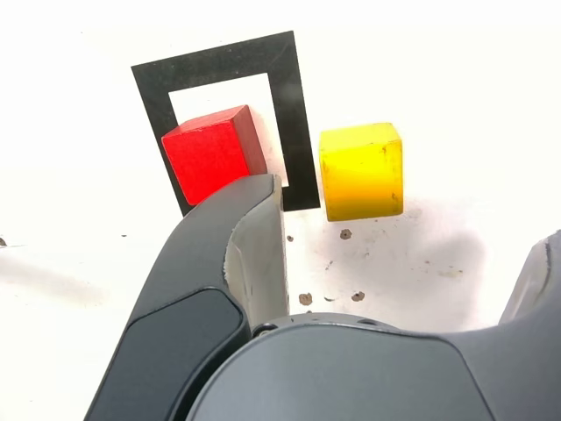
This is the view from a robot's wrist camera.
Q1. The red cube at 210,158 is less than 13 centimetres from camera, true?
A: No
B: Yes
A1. A

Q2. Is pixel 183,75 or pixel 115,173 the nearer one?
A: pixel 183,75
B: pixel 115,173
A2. A

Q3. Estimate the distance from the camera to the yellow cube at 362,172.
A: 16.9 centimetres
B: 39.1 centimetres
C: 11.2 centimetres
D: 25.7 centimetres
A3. A

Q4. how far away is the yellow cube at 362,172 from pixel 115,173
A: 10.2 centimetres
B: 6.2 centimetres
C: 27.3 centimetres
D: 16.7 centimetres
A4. D

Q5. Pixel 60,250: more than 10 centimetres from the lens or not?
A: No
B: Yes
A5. B

